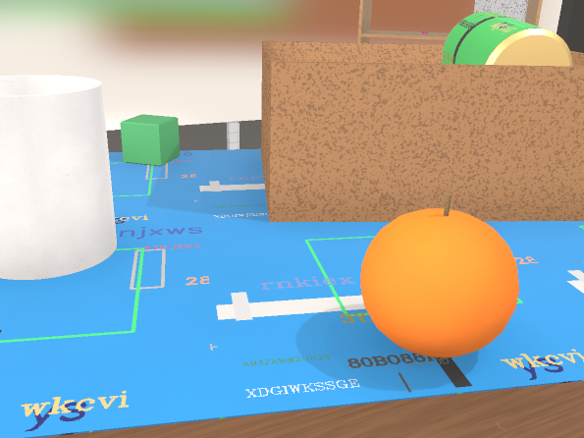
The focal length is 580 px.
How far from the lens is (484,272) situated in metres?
0.250

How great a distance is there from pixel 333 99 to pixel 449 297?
0.692ft

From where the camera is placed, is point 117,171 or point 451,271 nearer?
point 451,271

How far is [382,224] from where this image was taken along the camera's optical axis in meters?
0.450

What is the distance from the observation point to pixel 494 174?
1.471ft

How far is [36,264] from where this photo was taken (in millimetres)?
345

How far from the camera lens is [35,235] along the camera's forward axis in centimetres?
33.9

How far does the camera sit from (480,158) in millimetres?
443

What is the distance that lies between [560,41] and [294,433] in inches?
14.79

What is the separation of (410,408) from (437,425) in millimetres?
14

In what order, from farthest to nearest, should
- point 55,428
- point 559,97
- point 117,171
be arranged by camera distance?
point 117,171, point 559,97, point 55,428

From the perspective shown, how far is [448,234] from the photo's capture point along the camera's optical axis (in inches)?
10.15

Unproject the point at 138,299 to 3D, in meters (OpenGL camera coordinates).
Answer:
(-0.088, -0.046, -0.330)

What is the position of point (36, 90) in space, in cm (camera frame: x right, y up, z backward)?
(-17.3, 8.7, -39.1)

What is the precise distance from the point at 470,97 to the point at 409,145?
55 mm

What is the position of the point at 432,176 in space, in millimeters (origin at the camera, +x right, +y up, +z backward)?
(108, 33, -445)

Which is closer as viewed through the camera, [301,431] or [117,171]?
[301,431]

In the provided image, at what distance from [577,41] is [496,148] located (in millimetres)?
2484

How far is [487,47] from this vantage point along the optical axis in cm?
46.5

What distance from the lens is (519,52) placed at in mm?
451

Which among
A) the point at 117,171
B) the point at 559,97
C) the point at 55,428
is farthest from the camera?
the point at 117,171

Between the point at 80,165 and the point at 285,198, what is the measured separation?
0.157 meters
